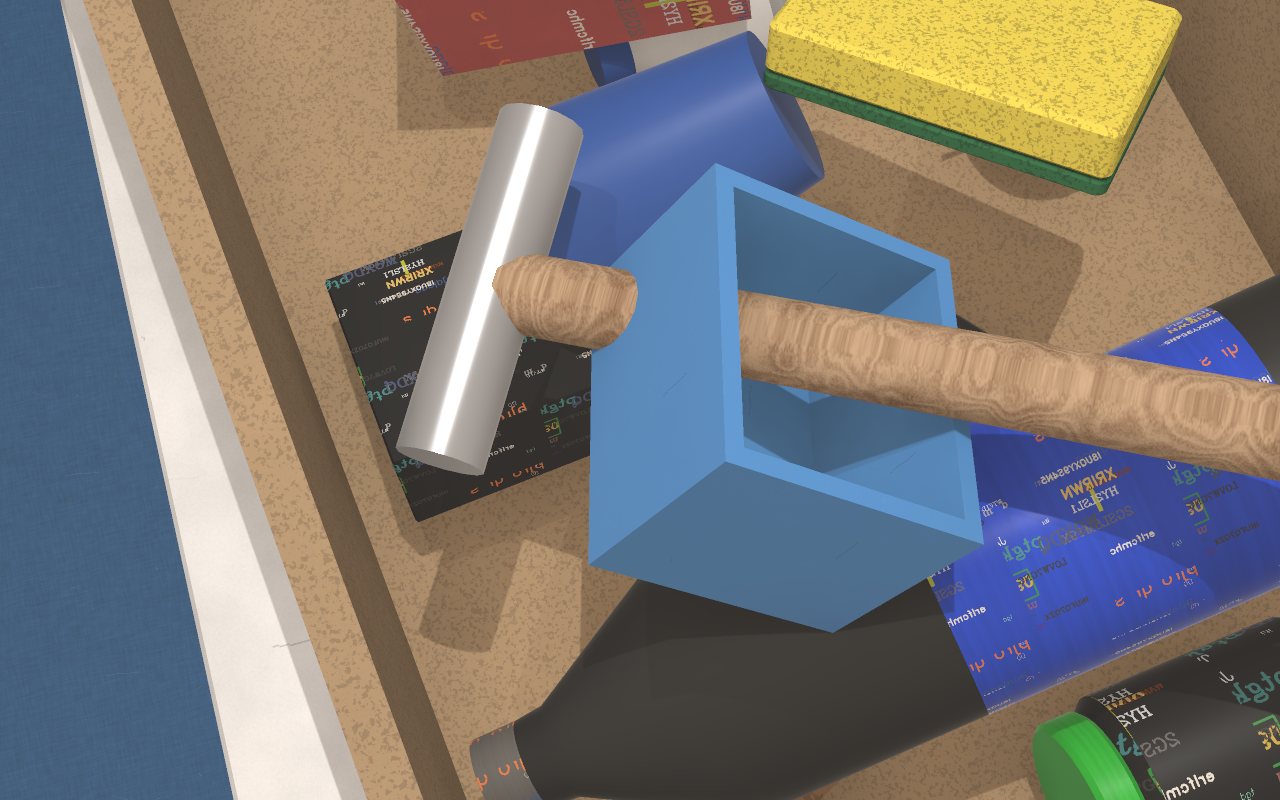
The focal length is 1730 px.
The bin at pixel x=689, y=420 and the sponge at pixel x=985, y=74: distance? Report lengths in cm. Use a full sentence.
The Euclidean distance from the bin at pixel x=689, y=420 to the sponge at pixel x=985, y=74 measures 16.0 centimeters.

Is the point at x=450, y=55 more distant from the camera than 50 centimeters?
yes

How far away does the hammer at pixel x=785, y=342 sit from the point where this was shot? Report lengths in cm. Use a full sentence.
From the lens, the hammer at pixel x=785, y=342 is about 48.1 centimeters away.

Depth reading at the bin at pixel x=689, y=420? Report lengths in cm. Use a full sentence.
The depth at the bin at pixel x=689, y=420 is 44.8 centimeters.

How far back from the lens is the sponge at pixel x=985, y=74? Report lengths in cm. Use a full sentence.
From where the picture was taken, the sponge at pixel x=985, y=74 is about 52.7 centimeters away.

Going by depth from the camera, is the point at x=155, y=54 the nearer one relative to the point at x=815, y=121?
yes

How far are the point at x=883, y=153 and the hammer at pixel x=785, y=342 from each other? Report lengths in cm. Use a full sentence.
Going straight from the point at x=883, y=153 to the hammer at pixel x=785, y=342 covers 25.5 centimeters.

which one is more distant the point at x=749, y=375 or the point at x=1150, y=791
Use a full sentence.
Measured from the camera, the farther of the point at x=749, y=375 and the point at x=1150, y=791 is the point at x=1150, y=791.

